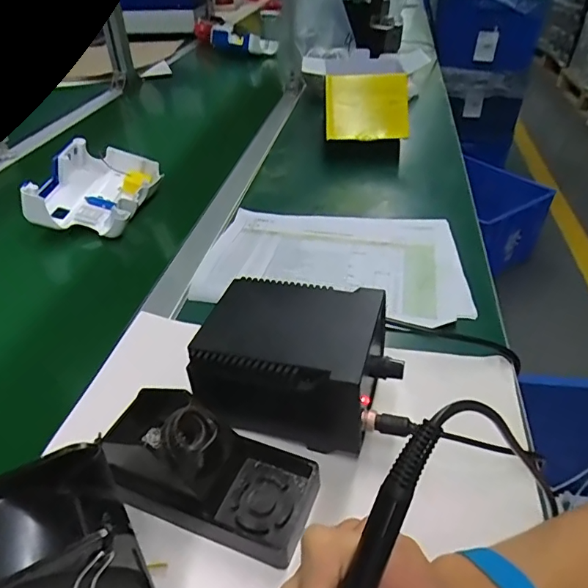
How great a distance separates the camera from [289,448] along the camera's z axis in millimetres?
401

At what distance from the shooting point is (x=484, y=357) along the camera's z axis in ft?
1.494

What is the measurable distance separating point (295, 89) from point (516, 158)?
1.754m

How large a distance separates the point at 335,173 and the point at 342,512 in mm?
536

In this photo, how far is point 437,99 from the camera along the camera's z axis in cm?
101.3

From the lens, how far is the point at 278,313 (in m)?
0.402

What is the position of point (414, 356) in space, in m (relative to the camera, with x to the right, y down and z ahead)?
(0.115, 0.060, 0.459)

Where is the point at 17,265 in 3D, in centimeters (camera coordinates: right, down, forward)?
(-38.9, -4.0, 67.6)

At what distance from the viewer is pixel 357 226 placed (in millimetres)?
654

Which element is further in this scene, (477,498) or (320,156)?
(320,156)

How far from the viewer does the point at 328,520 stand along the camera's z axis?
14.12 inches

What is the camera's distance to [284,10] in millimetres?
1055

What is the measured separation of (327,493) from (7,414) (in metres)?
0.541

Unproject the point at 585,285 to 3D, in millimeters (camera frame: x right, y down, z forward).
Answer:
(1090, -32, 1794)

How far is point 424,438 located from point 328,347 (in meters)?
0.176

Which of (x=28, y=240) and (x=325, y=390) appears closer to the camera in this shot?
(x=325, y=390)

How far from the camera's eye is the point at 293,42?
3.488 ft

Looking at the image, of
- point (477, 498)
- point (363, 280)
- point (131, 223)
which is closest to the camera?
point (477, 498)

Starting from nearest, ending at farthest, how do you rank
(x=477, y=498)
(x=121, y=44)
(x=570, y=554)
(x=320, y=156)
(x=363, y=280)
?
(x=570, y=554) < (x=477, y=498) < (x=363, y=280) < (x=320, y=156) < (x=121, y=44)

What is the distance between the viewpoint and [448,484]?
0.362 m

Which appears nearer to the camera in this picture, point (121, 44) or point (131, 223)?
point (131, 223)

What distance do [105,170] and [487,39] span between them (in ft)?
5.002

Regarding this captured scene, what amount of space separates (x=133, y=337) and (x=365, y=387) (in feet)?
0.772
